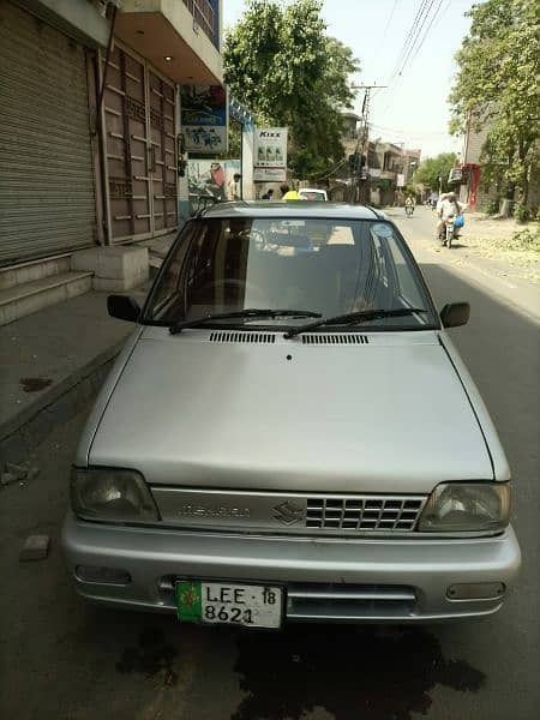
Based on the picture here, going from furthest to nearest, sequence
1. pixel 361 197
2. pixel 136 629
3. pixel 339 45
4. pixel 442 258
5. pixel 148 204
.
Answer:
pixel 361 197 → pixel 339 45 → pixel 442 258 → pixel 148 204 → pixel 136 629

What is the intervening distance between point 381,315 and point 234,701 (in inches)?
67.3

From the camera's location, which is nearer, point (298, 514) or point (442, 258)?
point (298, 514)

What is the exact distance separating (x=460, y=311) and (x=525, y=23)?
19.4 meters

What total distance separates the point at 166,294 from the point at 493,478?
181cm

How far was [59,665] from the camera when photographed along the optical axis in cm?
208

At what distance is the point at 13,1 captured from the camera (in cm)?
665

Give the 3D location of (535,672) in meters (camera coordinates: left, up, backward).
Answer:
(-1.01, -1.19, -2.10)

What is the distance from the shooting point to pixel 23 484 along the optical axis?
3432 mm

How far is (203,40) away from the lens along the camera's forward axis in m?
12.0

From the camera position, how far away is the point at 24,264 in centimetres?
705

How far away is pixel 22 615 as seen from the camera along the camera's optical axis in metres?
2.34

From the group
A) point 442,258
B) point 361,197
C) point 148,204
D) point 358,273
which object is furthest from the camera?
point 361,197

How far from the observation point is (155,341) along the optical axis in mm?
2568

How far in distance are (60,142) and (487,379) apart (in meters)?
6.81

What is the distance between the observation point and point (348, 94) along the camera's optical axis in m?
41.6

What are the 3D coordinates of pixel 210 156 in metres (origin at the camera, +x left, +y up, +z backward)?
(3.22, 11.01, -29.94)

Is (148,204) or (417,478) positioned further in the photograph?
(148,204)

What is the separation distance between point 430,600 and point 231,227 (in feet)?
7.07

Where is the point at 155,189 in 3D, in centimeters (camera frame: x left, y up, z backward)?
(278, 415, -1341)

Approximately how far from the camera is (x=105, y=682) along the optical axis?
6.59 ft

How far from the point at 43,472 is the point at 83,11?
7.12 meters

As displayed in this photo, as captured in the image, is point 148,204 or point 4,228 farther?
point 148,204
